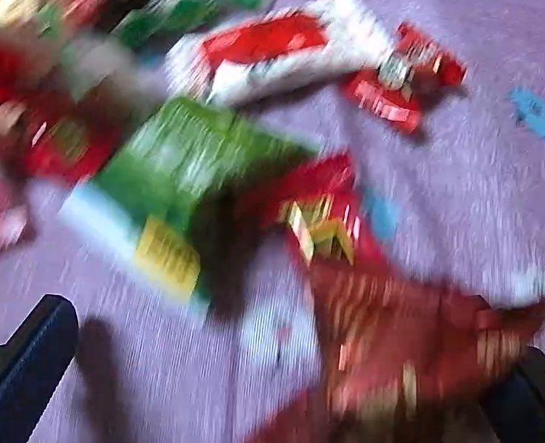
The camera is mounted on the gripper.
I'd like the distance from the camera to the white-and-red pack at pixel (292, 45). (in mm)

The range from the camera to the white-and-red pack at pixel (292, 45) is 140 millimeters.

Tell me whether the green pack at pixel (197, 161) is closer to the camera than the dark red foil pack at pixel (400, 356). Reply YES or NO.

NO

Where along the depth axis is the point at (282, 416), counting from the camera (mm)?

The point at (282, 416) is at a depth of 108 millimeters.

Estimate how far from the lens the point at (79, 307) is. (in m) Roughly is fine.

The estimated depth of the point at (79, 307) from the camera is 0.12 meters.

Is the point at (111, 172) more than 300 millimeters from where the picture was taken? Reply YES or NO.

NO

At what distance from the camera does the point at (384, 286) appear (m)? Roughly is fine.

The distance between the lens and the point at (384, 286) is 0.09 meters.

